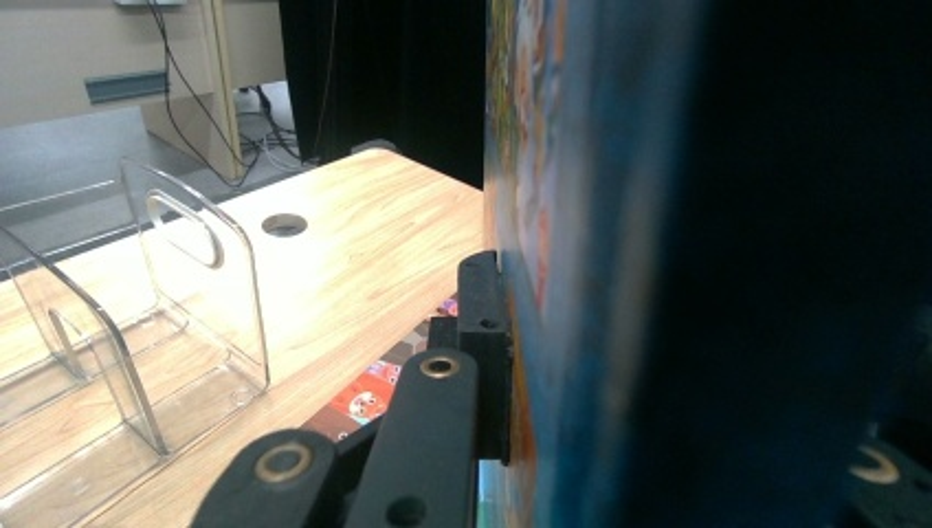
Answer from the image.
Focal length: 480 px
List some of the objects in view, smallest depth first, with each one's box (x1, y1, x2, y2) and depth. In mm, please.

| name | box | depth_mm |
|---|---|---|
| clear acrylic bookend | [0, 227, 167, 528] | 315 |
| clear acrylic bookend | [121, 161, 268, 451] | 379 |
| black curtain | [279, 0, 484, 187] | 1635 |

